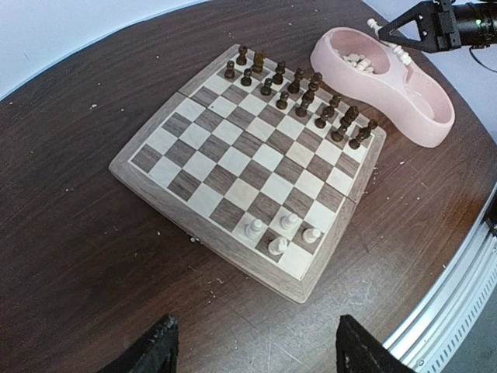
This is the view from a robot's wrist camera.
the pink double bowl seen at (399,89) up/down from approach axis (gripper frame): Up by 9.4 cm.
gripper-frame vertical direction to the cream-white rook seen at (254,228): Down.
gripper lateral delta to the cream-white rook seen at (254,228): Left by 0.5 cm.
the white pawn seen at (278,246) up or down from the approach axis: Down.
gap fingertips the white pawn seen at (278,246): 16.2 cm.
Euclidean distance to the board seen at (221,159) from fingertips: 24.4 cm.
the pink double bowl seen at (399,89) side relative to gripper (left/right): Right.
